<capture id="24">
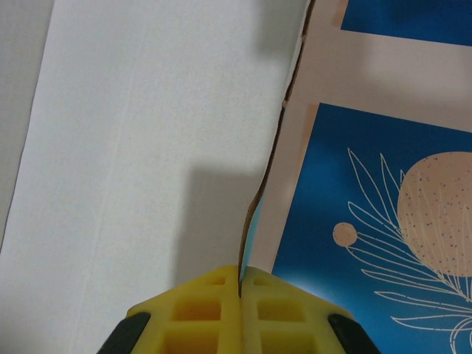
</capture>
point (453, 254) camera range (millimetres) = 399
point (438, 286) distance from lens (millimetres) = 400
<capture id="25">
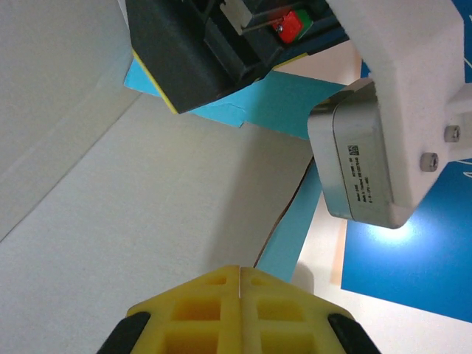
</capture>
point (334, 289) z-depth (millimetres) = 436
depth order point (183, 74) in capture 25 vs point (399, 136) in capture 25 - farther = point (183, 74) in capture 25
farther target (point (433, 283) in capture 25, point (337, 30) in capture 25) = point (433, 283) in capture 25
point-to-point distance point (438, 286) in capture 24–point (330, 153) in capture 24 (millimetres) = 239
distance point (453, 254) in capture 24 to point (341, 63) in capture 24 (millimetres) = 325
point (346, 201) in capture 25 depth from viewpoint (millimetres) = 109
